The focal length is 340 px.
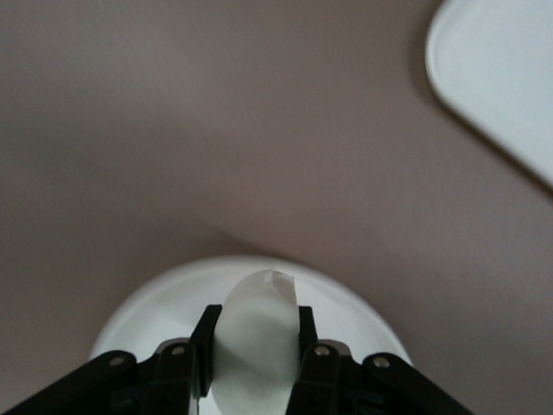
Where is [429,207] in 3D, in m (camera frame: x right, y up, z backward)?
(0.088, 0.002, -0.195)

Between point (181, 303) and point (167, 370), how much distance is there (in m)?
0.10

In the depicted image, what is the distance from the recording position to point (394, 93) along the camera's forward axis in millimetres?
190

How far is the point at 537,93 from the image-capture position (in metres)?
0.18

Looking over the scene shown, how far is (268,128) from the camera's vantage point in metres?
0.20

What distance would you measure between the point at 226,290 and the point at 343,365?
3.99 inches

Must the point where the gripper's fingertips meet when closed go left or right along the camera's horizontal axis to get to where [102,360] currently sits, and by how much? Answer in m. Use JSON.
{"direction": "left", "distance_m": 0.048}

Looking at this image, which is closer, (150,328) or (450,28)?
(450,28)

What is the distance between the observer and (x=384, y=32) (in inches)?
7.36

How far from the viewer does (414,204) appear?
196 mm

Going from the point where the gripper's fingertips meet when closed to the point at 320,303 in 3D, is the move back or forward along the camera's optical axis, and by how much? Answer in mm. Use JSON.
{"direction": "forward", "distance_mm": 36}

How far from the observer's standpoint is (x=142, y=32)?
0.640ft

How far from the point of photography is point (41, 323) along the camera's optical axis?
218 mm

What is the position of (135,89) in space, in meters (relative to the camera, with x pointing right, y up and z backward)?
(-0.086, 0.073, -0.199)

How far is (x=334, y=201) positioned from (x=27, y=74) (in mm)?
201

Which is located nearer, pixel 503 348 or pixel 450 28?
pixel 450 28

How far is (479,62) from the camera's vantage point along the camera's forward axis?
18.0 cm

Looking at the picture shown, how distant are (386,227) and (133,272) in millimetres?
159

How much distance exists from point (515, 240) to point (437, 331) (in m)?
0.07

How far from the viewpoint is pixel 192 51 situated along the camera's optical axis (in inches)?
7.66

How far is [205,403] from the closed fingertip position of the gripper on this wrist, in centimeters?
8.0

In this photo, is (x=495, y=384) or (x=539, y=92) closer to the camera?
(x=539, y=92)

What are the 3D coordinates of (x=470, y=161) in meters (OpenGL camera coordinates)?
(0.110, 0.029, -0.191)

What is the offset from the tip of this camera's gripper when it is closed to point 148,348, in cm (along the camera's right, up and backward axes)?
(-7.1, -2.3, -4.2)

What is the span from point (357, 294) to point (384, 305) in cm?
1.8
